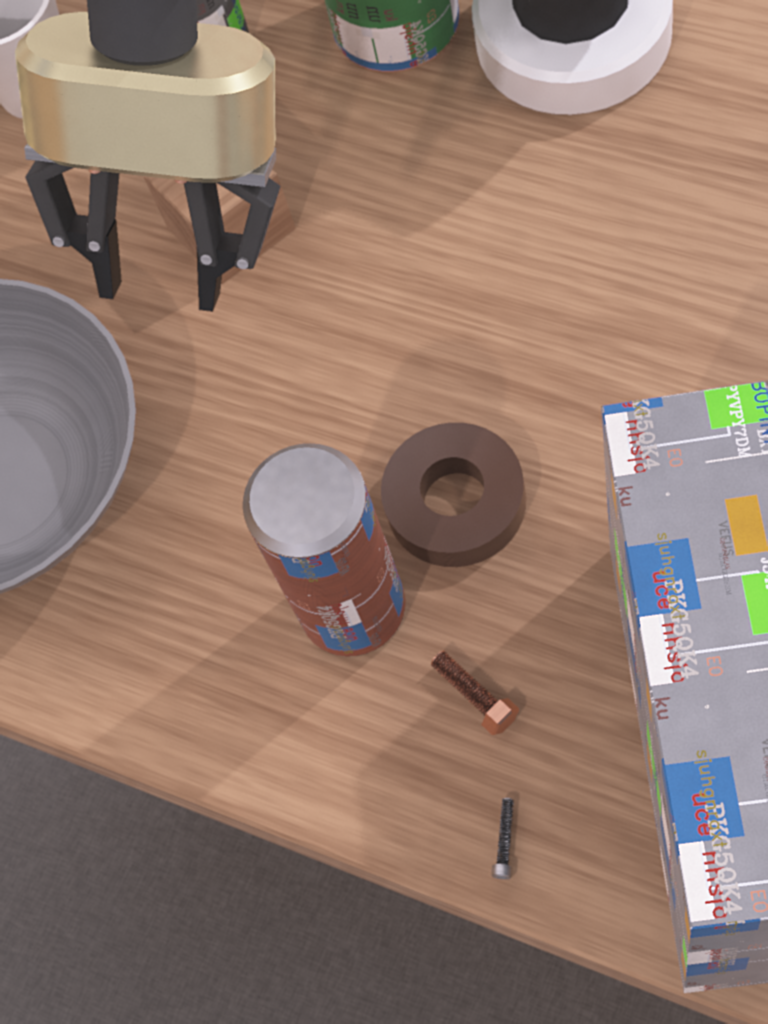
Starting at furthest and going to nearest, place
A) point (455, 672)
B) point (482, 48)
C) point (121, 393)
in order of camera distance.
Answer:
point (482, 48)
point (121, 393)
point (455, 672)

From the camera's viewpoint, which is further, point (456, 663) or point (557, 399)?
point (557, 399)

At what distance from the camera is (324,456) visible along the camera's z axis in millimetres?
710

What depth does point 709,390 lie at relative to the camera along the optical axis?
67.5 cm

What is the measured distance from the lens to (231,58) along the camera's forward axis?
621 millimetres

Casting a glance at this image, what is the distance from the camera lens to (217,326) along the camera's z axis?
2.965 ft

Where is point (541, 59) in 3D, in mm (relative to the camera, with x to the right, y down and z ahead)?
(85, -244, 902)

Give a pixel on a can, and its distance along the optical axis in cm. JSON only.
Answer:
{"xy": [325, 548], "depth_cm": 69.5}

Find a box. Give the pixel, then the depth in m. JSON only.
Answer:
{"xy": [699, 657], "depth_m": 0.630}

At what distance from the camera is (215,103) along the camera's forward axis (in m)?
0.611

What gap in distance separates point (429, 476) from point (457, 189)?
0.589ft

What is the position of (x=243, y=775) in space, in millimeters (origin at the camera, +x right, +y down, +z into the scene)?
(-67, 126, 797)

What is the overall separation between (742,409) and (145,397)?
351 mm

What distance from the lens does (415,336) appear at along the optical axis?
883 mm

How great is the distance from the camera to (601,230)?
0.893 metres

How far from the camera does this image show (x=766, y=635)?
630mm

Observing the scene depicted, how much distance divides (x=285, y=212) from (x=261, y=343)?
74 mm

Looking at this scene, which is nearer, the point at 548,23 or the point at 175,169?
the point at 175,169

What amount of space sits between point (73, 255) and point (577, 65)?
0.297 m
